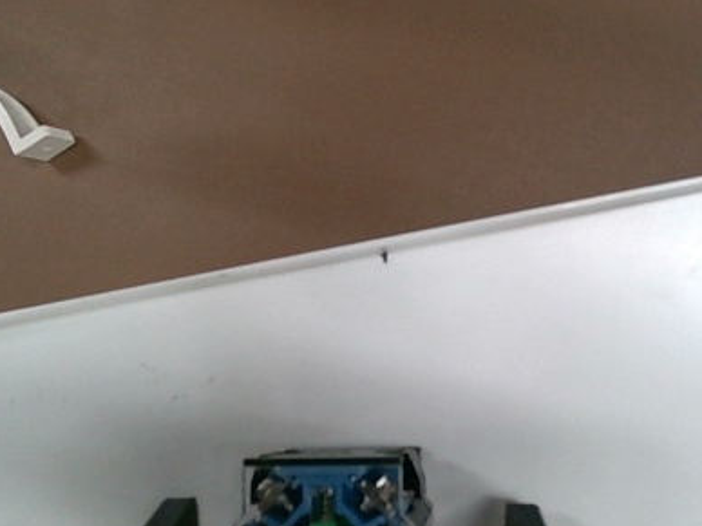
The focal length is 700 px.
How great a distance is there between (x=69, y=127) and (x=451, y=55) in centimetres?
23.4

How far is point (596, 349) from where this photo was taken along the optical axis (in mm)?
156

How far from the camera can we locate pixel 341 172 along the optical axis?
15.63 inches

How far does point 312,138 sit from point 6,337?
0.786 ft

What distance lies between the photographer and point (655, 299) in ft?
0.504

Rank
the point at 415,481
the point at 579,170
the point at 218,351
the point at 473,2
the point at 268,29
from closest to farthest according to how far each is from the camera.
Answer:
the point at 415,481
the point at 218,351
the point at 579,170
the point at 473,2
the point at 268,29

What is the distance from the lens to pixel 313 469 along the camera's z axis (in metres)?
0.142

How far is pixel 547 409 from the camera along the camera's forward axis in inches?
6.21

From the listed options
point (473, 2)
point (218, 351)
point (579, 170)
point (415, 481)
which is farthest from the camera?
point (473, 2)

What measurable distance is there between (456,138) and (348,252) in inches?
9.07

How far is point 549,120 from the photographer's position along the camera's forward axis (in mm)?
374

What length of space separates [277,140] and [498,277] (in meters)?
0.266

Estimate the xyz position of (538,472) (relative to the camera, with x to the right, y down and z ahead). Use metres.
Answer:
(0.043, 0.048, 0.157)

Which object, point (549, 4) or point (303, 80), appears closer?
point (549, 4)

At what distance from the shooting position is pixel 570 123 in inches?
14.60

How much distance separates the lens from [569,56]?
37.5 centimetres

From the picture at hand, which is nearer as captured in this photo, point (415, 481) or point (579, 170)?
point (415, 481)

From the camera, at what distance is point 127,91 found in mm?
432

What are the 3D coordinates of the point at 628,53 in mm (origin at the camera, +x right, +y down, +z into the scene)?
(150, -113, 368)

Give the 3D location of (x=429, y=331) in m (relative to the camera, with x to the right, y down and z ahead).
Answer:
(0.019, 0.016, 0.167)

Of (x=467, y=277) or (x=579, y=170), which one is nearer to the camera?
(x=467, y=277)

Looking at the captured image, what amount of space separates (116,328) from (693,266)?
0.142 meters

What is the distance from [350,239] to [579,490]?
0.826 feet
